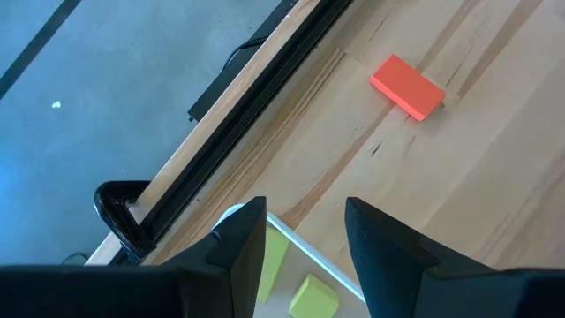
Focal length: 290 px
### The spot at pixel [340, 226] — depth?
0.266 metres

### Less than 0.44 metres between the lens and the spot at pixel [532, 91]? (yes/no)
yes

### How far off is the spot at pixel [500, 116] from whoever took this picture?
0.259 metres

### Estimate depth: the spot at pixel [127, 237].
0.249 metres

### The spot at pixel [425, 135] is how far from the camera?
0.265 metres

